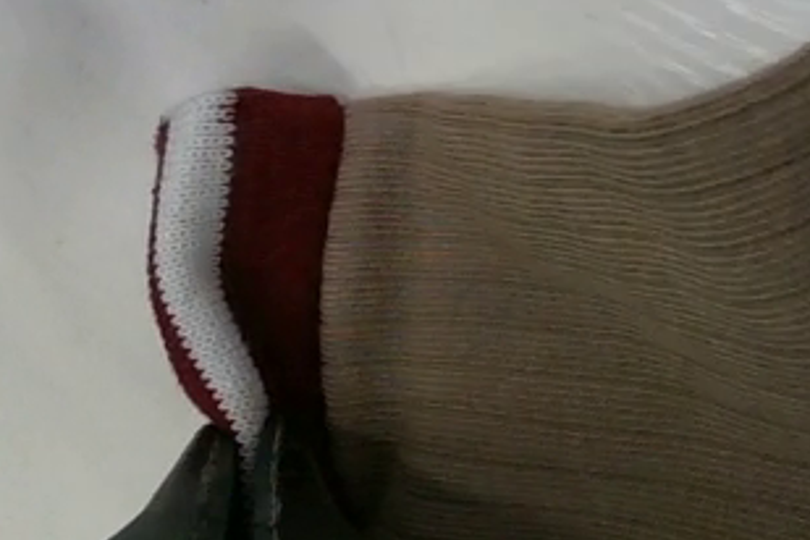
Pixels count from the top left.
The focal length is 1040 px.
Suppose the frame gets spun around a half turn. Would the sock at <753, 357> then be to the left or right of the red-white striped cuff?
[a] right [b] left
[b]
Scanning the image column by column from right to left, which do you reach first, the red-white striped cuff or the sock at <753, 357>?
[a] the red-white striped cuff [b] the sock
[b]
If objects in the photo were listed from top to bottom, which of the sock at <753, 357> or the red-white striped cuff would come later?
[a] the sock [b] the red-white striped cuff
[a]
